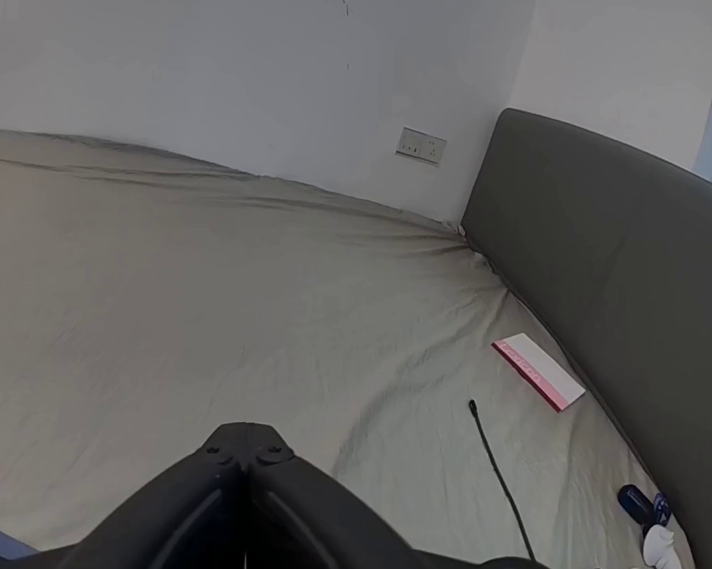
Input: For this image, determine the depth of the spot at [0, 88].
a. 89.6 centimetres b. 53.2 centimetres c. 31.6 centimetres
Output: a
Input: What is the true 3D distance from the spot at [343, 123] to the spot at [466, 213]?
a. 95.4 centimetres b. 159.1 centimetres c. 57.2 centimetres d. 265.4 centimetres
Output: c
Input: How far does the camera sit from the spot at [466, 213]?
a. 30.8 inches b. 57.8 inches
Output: b
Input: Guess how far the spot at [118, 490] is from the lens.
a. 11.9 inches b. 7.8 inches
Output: a
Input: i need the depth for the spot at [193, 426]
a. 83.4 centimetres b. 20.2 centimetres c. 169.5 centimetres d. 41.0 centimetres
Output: d
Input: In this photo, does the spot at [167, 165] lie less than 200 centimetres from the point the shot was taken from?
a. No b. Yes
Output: b
